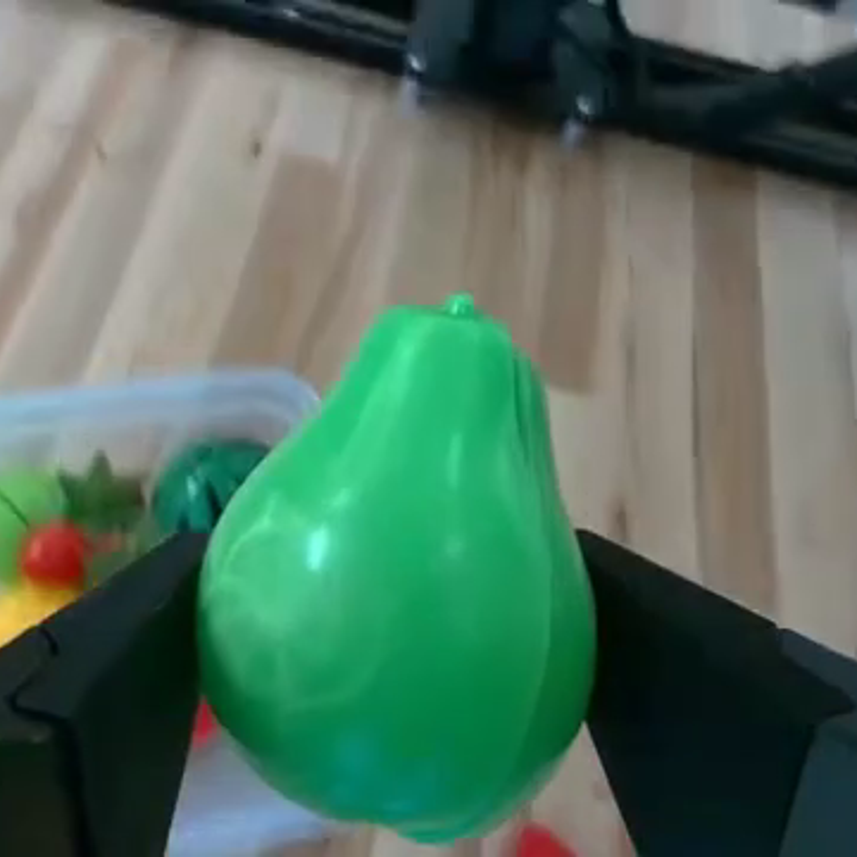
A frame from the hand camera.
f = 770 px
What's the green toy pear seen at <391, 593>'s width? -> 4.5 centimetres
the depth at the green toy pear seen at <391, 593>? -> 7.6 centimetres
